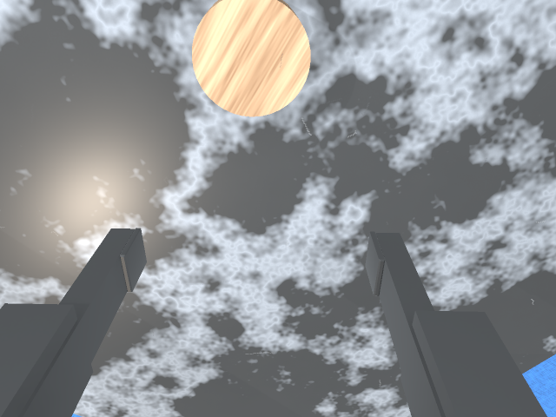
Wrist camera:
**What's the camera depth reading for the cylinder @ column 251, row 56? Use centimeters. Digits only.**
18.3

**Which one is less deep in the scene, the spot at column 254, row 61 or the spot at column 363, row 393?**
spot at column 254, row 61

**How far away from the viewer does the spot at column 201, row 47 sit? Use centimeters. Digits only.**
18.1

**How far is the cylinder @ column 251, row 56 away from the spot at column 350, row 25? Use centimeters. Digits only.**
5.4

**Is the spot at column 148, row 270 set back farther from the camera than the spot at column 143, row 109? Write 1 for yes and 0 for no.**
1

